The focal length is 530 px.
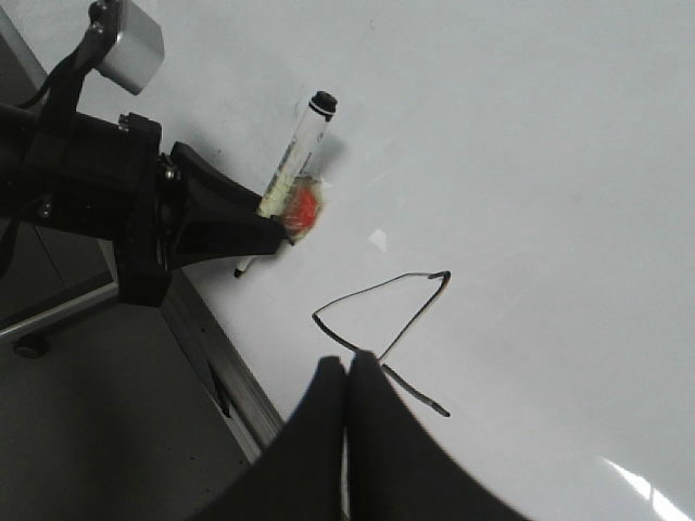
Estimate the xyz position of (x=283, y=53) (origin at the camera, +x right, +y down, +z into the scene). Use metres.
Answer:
(-0.049, -0.141, 0.384)

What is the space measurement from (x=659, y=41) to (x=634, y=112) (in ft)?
0.116

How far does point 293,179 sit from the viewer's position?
321mm

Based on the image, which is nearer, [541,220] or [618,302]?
[618,302]

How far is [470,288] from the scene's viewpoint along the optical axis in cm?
28.2

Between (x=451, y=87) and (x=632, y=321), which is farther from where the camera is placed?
(x=451, y=87)

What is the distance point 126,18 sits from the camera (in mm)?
235

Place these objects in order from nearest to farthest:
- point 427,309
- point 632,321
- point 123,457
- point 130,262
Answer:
point 632,321, point 130,262, point 427,309, point 123,457

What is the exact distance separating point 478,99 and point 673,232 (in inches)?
4.78

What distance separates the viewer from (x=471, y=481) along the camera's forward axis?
6.9 centimetres

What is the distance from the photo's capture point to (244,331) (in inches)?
14.00

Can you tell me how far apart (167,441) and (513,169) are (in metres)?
1.085

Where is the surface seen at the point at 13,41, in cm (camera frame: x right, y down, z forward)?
(-35.2, -21.6, 55.7)

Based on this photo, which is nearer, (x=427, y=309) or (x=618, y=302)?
(x=618, y=302)

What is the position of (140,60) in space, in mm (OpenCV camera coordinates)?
(-96, -86, 243)

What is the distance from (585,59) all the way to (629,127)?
0.044 metres

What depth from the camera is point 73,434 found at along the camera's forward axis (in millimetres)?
1143

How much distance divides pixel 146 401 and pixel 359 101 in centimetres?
106.7

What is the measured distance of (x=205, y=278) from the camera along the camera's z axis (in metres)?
0.383

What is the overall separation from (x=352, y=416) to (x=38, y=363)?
1.384 metres

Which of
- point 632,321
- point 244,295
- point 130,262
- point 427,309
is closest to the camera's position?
point 632,321

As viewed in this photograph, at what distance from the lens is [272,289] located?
351 mm

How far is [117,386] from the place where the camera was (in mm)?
1215
